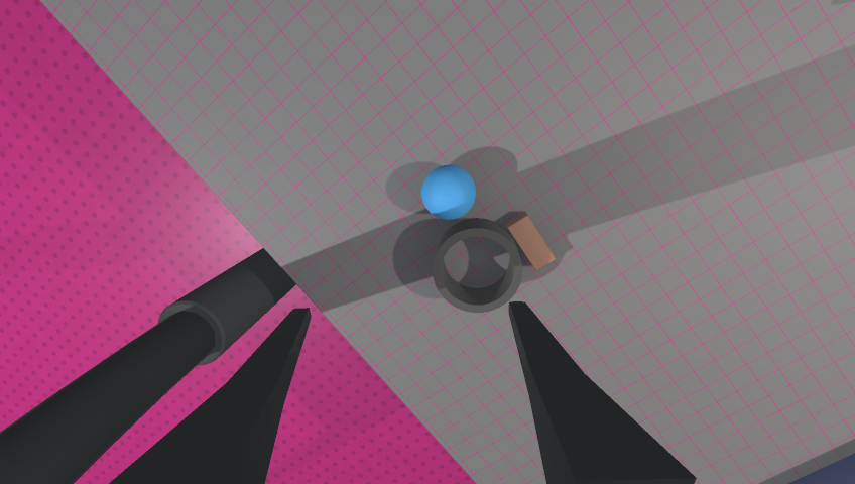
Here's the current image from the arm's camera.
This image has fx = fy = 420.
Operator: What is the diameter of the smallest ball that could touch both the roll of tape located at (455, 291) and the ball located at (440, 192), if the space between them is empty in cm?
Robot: 1.0 centimetres
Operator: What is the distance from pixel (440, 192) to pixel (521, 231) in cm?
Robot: 10.4 centimetres
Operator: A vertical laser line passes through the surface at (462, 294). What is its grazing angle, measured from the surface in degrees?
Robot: 0°
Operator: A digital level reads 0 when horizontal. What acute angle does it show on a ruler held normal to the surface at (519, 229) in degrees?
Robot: 90°
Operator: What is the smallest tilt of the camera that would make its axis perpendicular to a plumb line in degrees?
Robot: 73°
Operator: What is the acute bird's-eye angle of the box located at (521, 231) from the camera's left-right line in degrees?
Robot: 55°
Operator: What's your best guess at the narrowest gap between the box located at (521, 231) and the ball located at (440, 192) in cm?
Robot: 4.6 centimetres
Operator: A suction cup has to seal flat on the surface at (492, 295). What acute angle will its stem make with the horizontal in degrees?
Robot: 1°
